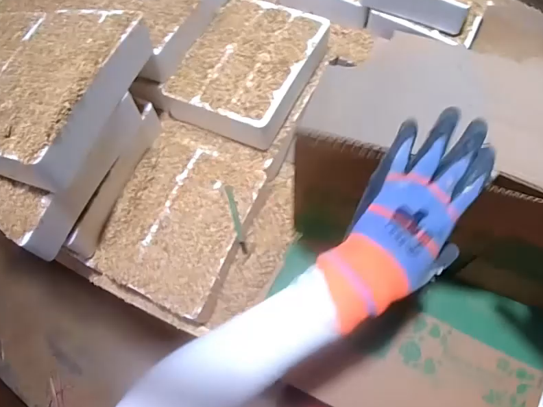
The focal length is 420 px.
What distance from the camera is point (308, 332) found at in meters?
0.311

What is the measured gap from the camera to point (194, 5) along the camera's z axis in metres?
0.589

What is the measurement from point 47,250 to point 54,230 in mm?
34

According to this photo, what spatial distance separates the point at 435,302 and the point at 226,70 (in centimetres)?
46.5

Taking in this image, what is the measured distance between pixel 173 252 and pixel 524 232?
464 millimetres

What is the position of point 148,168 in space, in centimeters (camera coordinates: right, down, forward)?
(-19.4, -5.7, 63.7)

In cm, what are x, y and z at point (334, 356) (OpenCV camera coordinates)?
(8.1, 20.7, 53.8)

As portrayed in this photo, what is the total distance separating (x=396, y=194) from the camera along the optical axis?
32.7cm

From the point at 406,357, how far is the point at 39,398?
4.686 feet

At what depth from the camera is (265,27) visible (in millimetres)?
650

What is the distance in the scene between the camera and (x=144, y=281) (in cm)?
58.1

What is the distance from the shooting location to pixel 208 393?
0.946 ft

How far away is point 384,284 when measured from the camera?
0.319 m

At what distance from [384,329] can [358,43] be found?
1.604 feet

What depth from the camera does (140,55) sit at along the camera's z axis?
51.7 cm

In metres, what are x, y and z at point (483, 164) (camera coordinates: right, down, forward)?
(0.178, -0.036, 0.324)

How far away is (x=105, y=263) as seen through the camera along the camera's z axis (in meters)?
0.591
